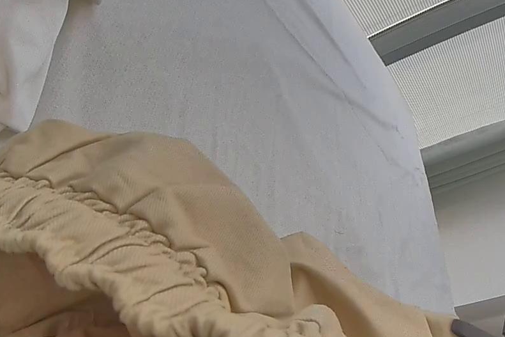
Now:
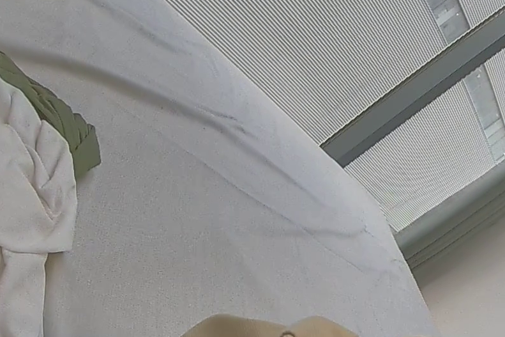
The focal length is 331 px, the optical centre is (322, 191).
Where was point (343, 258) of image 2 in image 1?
[373, 143]
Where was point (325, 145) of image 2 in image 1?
[369, 39]
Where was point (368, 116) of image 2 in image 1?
[420, 20]
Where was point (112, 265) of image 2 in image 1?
[143, 38]
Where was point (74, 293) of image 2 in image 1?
[94, 47]
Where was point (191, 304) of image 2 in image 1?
[221, 109]
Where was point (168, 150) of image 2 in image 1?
out of view
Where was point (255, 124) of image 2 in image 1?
out of view
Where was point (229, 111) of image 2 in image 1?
out of view
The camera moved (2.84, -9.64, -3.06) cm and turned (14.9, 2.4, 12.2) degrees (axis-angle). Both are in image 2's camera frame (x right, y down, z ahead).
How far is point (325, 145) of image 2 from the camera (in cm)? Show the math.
In image 1: (369, 39)
Lens distortion: too large to triangulate
Depth by eye ≈ 157.4 cm
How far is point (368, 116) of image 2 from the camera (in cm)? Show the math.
In image 1: (420, 20)
Lens distortion: too large to triangulate
Depth by eye ≈ 151.3 cm
